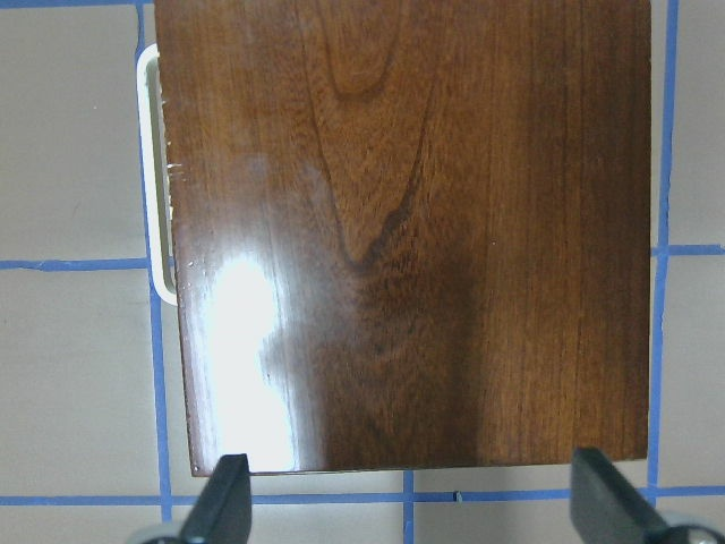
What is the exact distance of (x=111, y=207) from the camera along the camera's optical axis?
50.2cm

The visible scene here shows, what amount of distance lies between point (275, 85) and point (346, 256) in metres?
0.102

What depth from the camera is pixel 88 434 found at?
0.536 metres

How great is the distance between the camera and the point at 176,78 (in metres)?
0.293

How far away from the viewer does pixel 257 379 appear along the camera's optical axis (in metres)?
0.310

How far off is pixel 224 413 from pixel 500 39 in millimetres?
264

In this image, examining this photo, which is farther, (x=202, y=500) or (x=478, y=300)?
(x=478, y=300)

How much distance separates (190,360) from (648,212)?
27.6 cm

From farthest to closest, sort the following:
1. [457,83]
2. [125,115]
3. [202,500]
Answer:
[125,115] > [457,83] > [202,500]

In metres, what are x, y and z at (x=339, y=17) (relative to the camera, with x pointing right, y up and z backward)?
(-0.018, 0.139, -0.290)

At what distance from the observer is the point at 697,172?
49.3cm

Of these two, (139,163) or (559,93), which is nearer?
(559,93)

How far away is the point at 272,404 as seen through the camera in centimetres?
31.2

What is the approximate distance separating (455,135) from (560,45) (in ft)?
0.244

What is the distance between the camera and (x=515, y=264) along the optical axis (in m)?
0.303

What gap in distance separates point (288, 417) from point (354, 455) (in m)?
0.045

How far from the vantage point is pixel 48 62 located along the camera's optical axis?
1.581 ft

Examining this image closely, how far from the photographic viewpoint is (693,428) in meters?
0.536

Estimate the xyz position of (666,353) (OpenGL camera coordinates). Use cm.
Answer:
(29.1, -8.0, -52.2)

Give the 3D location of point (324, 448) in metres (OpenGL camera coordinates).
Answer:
(-0.028, -0.105, -0.314)

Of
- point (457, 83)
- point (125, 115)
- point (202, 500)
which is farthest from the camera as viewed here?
point (125, 115)

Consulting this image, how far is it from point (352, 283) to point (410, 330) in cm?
4.3

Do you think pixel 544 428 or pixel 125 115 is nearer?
pixel 544 428
